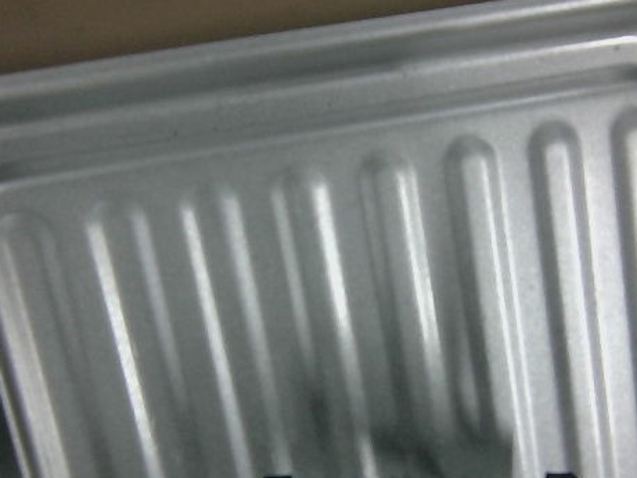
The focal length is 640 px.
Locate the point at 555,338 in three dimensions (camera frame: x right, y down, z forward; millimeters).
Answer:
(59, 25, 155)

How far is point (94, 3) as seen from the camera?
145mm

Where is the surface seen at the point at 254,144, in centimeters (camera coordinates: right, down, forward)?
(-1.4, -2.1, 14.7)

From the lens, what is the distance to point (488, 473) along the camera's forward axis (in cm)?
15.7

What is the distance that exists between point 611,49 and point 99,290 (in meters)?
0.130

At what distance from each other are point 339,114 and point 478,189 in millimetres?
37

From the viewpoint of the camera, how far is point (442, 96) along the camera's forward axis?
0.148 metres

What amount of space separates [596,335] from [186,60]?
115 mm

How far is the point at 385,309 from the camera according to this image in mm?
152

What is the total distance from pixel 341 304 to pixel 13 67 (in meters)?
0.088

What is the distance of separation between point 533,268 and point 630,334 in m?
0.031

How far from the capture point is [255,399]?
0.153m

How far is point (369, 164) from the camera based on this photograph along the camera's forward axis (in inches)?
5.86

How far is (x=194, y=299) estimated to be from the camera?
5.91 inches

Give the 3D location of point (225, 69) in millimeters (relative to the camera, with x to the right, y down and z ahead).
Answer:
(-20, -36, 142)

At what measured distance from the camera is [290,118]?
147 mm

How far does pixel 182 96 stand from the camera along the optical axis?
0.146m

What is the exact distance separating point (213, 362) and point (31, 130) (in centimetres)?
6.4
